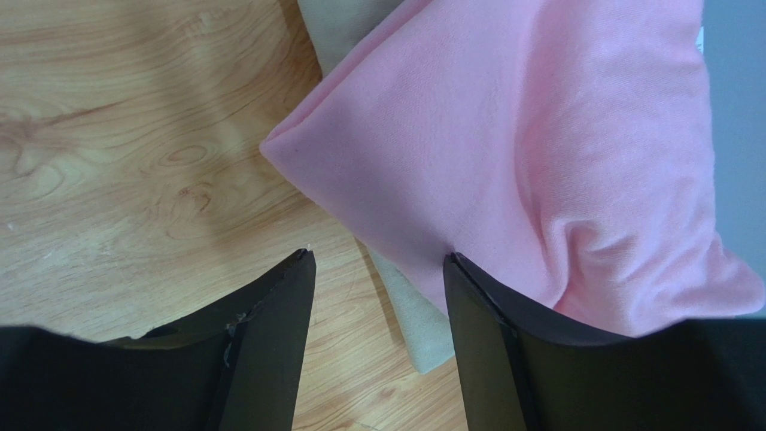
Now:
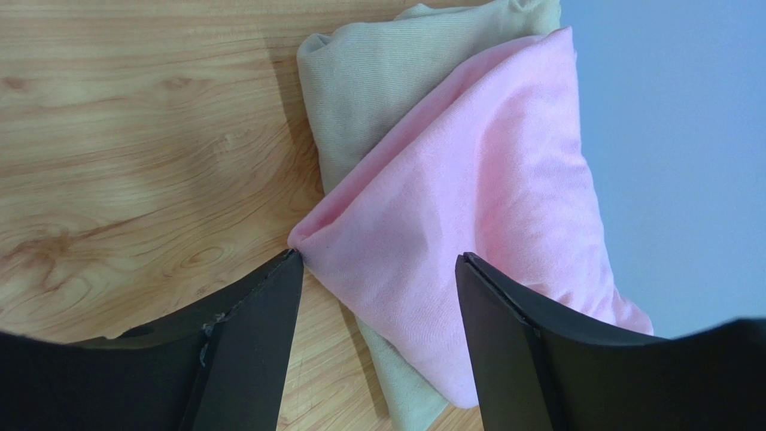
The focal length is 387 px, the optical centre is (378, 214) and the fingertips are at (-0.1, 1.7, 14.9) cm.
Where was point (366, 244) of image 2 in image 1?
[348, 152]
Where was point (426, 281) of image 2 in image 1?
[435, 204]
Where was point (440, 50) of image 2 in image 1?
out of view
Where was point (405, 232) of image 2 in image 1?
[401, 139]
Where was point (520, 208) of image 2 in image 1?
[576, 118]
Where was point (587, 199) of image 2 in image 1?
[692, 112]
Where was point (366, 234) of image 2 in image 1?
[347, 139]
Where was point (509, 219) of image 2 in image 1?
[558, 133]
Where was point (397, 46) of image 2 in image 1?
out of view
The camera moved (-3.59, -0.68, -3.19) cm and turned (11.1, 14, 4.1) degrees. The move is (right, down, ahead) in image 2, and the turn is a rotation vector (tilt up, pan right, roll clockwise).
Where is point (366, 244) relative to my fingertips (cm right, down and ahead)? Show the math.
In image 1: (348, 152)
Lens distortion: small
With the camera's turn undone = (348, 152) rotated by (-11.1, -14, -4.1) degrees = (248, 232)
Parallax in x = 248 - 366 = -118 px
Pixels from centre = 248 - 378 = -130 px
Depth = (focal length * move right - pixels from centre * move ahead) / parallax = (387 * (-3.59) - (-130) * (-3.19)) / (-118) = (-1389.33 - 414.7) / (-118) = -1804.03 / (-118) = 15.3 cm
Right of the camera = (x - centre x) * depth / focal length = (366 - 378) * 15.3 / 387 = -0.5 cm
Down from the camera = (y - centre y) * depth / focal length = (244 - 214) * 15.3 / 387 = 1.2 cm
Offset = (right, down, depth) - fingertips = (-0.5, 1.2, 15.3) - (-0.1, 1.7, 14.9) = (-0.4, -0.5, 0.4) cm
Is that point where the fingertips would close? maybe
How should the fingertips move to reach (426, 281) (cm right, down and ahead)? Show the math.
In image 1: (435, 204)
Lens distortion: small
With the camera's turn undone = (435, 204) rotated by (-11.1, -14, -4.1) degrees = (342, 279)
Parallax in x = 342 - 426 = -84 px
Pixels from centre = 342 - 378 = -36 px
Depth = (focal length * move right - pixels from centre * move ahead) / parallax = (387 * (-3.59) - (-36) * (-3.19)) / (-84) = (-1389.33 - 114.84) / (-84) = -1504.17 / (-84) = 17.9 cm
Right of the camera = (x - centre x) * depth / focal length = (426 - 378) * 17.9 / 387 = 2.2 cm
Down from the camera = (y - centre y) * depth / focal length = (281 - 214) * 17.9 / 387 = 3.1 cm
Offset = (right, down, depth) - fingertips = (2.2, 3.1, 17.9) - (-0.1, 1.7, 14.9) = (2.3, 1.4, 3.0) cm
Is that point where the fingertips would close? no
